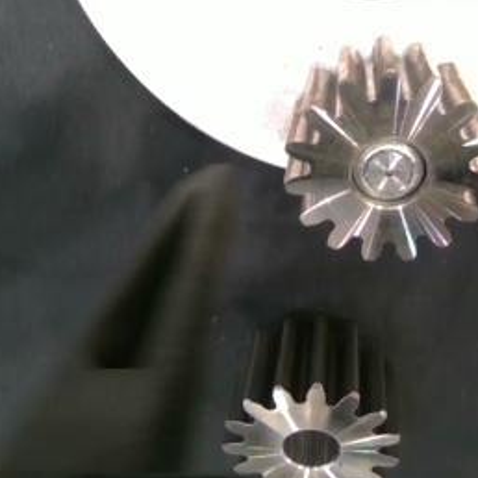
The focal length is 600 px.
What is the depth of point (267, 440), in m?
0.166
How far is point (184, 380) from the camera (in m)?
0.081
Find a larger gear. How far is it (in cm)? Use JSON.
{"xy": [389, 134], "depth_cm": 11.4}
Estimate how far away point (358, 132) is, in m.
0.114
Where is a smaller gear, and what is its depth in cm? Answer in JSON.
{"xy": [310, 443], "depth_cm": 17.1}
